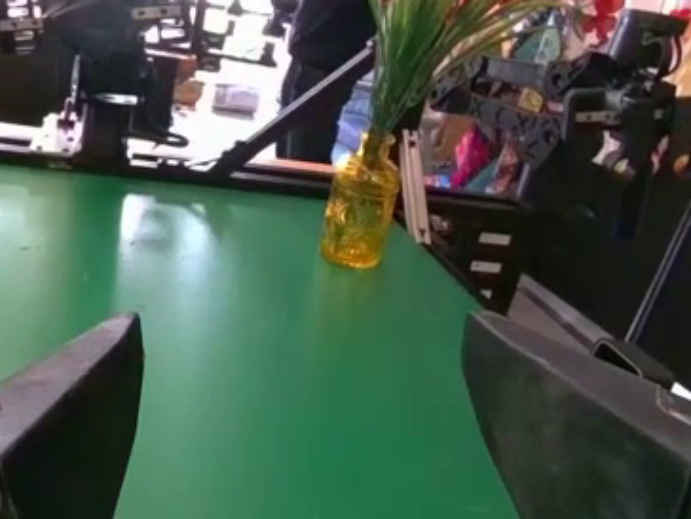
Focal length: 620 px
The yellow vase at [361, 213] and the surface at [150, 443] sit about 0.34 m from each other.
The picture puts the surface at [650, 312] at a depth of 2.55 m.
The distance between the lens and the yellow vase at [361, 213] is 0.61 m.
